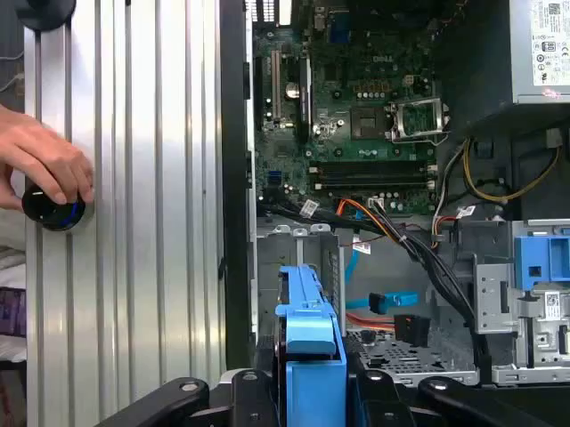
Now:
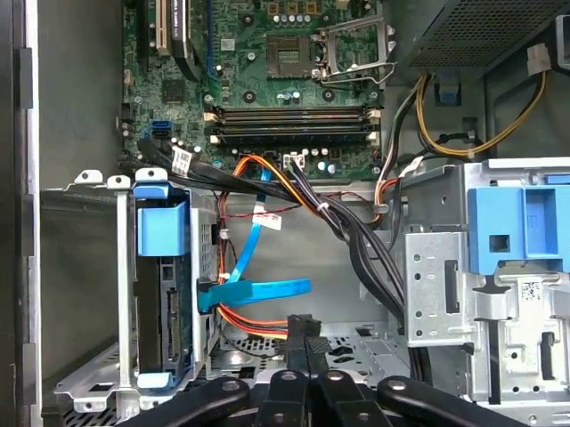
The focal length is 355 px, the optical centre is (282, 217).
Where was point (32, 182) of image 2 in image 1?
[252, 234]
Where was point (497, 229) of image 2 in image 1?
[533, 263]
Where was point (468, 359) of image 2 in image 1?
[514, 341]
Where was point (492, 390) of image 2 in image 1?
[529, 360]
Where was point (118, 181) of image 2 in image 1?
[299, 231]
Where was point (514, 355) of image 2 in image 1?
[542, 339]
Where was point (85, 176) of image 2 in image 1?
[278, 228]
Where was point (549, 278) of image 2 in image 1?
[563, 292]
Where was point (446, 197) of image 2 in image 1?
[496, 239]
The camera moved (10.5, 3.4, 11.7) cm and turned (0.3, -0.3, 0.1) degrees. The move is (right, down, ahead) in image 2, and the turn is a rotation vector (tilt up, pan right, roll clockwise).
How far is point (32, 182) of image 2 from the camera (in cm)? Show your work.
Match in image 1: (252, 234)
Lens distortion: small
Without the rotation = (252, 234) rotated by (-0.3, 0.3, -0.1) degrees = (254, 236)
Disparity in x = 254 − 32 = 222 px
Pixels from centre = 254 − 282 = -28 px
Depth = (focal length × move right − pixels from centre × move ahead) / disparity = (355 × 10.5 − (-28) × 11.7) / 222 = (3727.5 − (-327.6)) / 222 = 4055.1 / 222 = 18.3 cm
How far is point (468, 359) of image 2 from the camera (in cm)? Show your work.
Match in image 1: (514, 341)
Lens distortion: small
Without the rotation = (514, 341) rotated by (-0.3, 0.3, -0.1) degrees = (517, 343)
Disparity in x = 517 − 468 = 49 px
Pixels from centre = 517 − 282 = 235 px
Depth = (focal length × move right − pixels from centre × move ahead) / disparity = (355 × 10.5 − 235 × 11.7) / 49 = (3727.5 − 2749.5) / 49 = 978 / 49 = 20.0 cm
